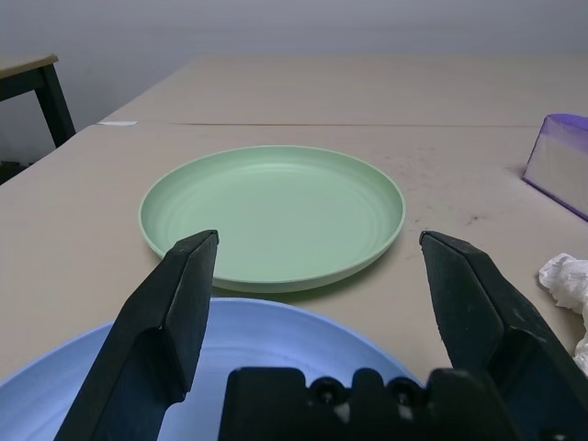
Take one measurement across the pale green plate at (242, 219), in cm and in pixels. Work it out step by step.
Actual span ≈ 17.7 cm
Opposite edges: (140, 219), (403, 219)
Span in the image = 403 - 140 = 263 px
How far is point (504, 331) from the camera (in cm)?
7.7
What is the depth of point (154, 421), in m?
0.079
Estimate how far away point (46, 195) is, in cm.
32.3
